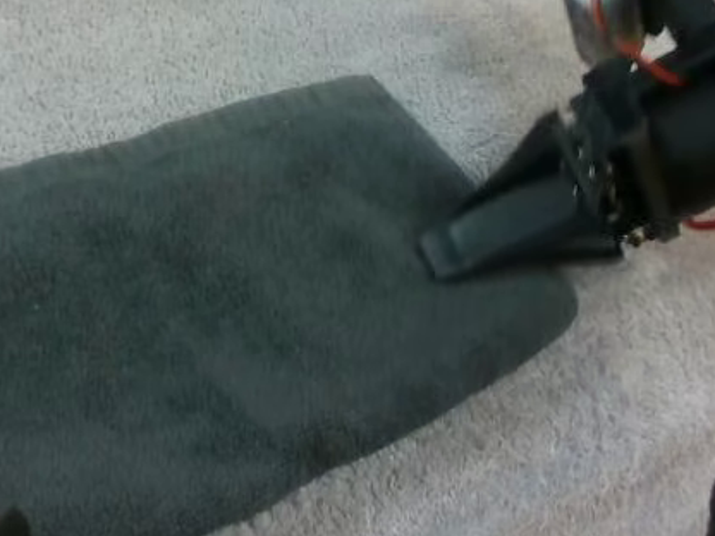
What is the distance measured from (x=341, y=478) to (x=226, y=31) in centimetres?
19.5

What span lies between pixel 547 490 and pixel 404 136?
0.523 feet

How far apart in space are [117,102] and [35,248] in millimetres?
74

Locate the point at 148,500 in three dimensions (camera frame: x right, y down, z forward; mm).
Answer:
(-67, 75, 332)

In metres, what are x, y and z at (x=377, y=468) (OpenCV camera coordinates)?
(0.007, 0.072, 0.373)

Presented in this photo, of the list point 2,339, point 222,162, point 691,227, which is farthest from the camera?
point 691,227

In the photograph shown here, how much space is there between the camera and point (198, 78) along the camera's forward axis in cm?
42.3

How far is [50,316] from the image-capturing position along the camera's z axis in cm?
34.9

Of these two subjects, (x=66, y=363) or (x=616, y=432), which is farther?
(x=616, y=432)

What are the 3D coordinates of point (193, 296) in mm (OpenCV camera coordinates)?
(-59, 10, 375)

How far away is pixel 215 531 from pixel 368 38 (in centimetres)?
23.8

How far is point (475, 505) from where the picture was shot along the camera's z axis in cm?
38.2

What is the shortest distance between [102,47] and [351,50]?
11.2cm

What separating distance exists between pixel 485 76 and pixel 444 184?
73 mm

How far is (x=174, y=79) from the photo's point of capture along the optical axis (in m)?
0.42

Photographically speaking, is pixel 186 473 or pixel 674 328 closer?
pixel 186 473

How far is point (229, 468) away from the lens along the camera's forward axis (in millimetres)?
349

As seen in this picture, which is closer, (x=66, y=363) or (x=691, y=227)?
(x=66, y=363)

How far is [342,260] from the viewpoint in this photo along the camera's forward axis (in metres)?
0.41

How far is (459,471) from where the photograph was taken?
0.39m

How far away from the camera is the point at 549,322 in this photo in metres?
0.43

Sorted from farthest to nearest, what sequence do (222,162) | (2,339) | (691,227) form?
(691,227), (222,162), (2,339)

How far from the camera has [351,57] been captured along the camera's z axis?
46.3cm
